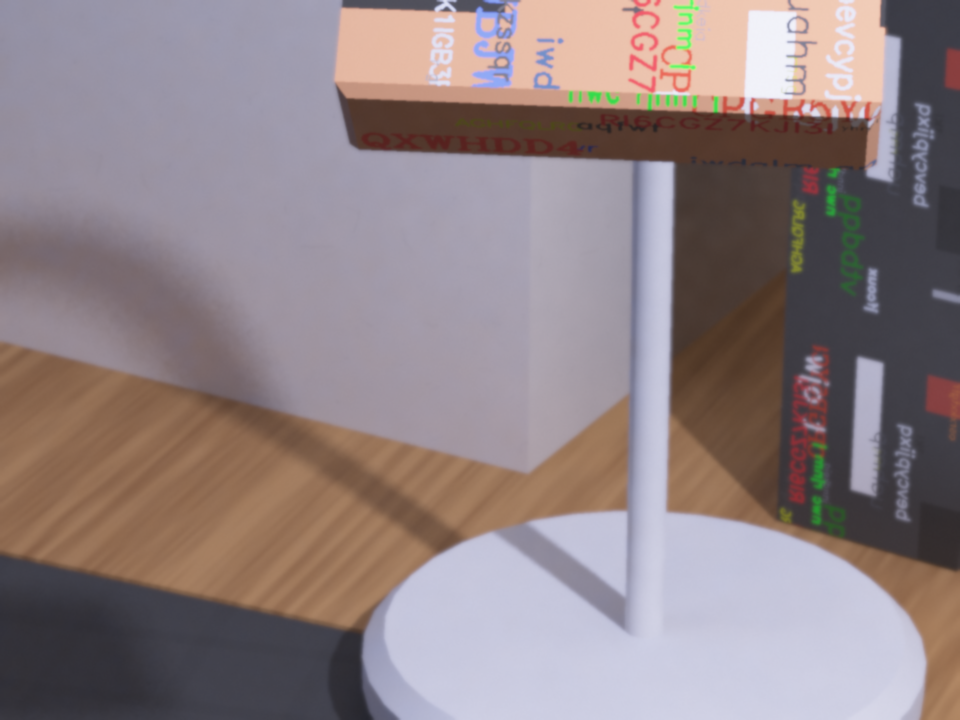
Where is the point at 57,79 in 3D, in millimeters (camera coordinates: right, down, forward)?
(-114, -75, 1005)

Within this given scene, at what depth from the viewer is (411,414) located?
38.83 inches

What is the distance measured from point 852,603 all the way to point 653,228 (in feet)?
0.393

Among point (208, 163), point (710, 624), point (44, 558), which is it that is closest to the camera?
point (710, 624)

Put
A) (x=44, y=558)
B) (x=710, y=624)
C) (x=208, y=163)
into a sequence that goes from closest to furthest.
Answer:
(x=710, y=624) < (x=44, y=558) < (x=208, y=163)

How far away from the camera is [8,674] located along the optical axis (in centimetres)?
87.9

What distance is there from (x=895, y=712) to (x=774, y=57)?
0.848ft

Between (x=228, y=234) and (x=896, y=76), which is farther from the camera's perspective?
(x=228, y=234)

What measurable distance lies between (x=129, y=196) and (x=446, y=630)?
202mm

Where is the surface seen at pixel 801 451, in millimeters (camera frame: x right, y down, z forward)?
(81, 23, 937)

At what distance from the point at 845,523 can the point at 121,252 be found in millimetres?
216

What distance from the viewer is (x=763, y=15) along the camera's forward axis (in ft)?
2.022

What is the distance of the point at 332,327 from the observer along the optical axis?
3.244ft

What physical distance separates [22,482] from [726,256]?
0.218m

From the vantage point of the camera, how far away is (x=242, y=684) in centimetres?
87.5

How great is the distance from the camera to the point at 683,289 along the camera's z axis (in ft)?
3.403

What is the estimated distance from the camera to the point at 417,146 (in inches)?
24.97

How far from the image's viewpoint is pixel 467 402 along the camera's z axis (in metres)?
0.976

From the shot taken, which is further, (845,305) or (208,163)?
(208,163)

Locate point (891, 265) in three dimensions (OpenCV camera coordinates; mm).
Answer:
(99, -23, 903)

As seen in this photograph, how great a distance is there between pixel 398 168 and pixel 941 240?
148 millimetres

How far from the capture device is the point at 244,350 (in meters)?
1.007

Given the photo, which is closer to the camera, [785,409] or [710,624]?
[710,624]
